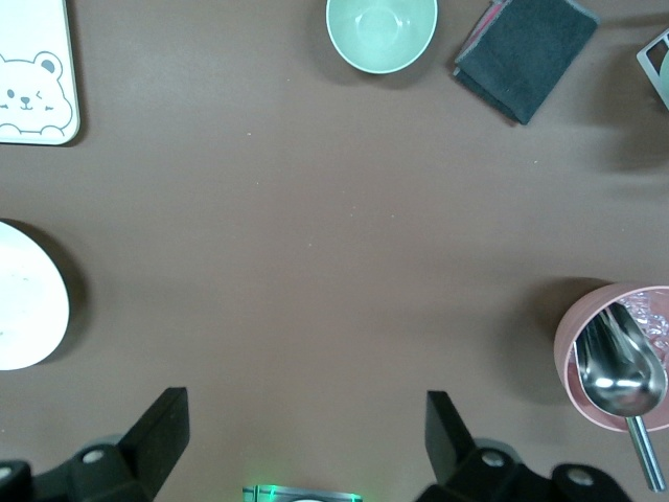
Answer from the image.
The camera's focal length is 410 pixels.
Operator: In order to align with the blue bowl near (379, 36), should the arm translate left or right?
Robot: The blue bowl near (379, 36)? right.
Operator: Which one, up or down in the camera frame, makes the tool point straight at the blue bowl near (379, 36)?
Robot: Up from the camera's view.
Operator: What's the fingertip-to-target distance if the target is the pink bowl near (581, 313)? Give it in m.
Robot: About 0.450 meters from the pink bowl near (581, 313).
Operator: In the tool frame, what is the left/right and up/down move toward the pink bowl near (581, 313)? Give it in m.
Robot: You'd move 0.312 meters to the right and 0.052 meters down.
